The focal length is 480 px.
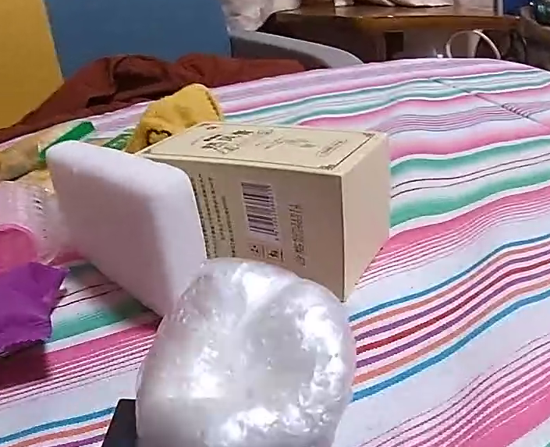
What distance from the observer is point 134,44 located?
94.3 cm

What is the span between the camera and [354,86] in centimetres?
47.4

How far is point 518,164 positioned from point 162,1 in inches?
35.21

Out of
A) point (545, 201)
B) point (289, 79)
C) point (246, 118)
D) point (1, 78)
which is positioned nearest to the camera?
point (545, 201)

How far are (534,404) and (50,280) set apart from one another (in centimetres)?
17.2

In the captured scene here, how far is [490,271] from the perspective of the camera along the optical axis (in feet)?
0.60

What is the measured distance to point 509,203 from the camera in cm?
23.3

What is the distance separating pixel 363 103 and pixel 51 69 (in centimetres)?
74.2

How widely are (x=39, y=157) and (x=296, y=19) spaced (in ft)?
3.10

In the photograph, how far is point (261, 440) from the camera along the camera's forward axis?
0.09 meters

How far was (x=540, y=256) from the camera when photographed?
19.0 cm

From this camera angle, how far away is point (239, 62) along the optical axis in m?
0.72

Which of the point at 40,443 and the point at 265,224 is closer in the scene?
the point at 40,443

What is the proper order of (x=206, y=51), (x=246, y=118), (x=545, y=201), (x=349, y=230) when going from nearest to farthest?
1. (x=349, y=230)
2. (x=545, y=201)
3. (x=246, y=118)
4. (x=206, y=51)

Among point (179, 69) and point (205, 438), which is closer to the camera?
point (205, 438)

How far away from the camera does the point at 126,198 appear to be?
0.15m

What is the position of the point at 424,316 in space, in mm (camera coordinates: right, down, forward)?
(54, 31, 162)

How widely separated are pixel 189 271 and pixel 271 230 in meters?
0.04

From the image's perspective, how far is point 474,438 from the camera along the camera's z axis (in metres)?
0.11

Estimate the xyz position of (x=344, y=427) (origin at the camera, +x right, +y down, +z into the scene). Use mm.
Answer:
(21, 56, 123)

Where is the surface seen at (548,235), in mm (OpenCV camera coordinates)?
(132, 2, 205)

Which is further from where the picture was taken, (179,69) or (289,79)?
(179,69)

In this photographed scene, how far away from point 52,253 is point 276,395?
164 millimetres
